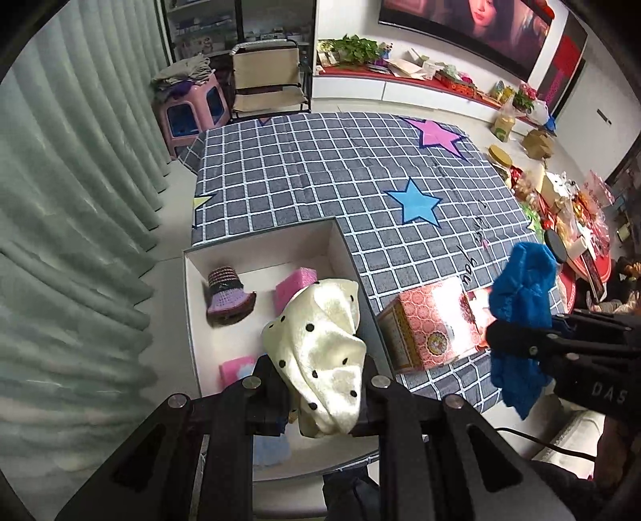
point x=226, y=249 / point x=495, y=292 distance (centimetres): 29.8
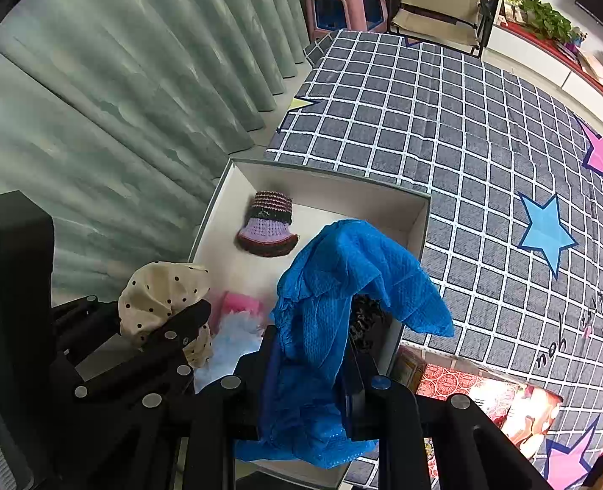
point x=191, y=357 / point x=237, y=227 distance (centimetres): 18.3
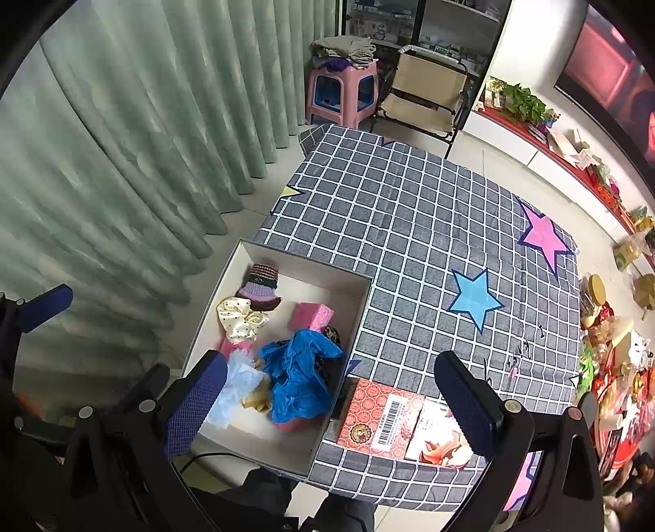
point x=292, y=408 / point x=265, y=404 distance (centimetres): 7.9
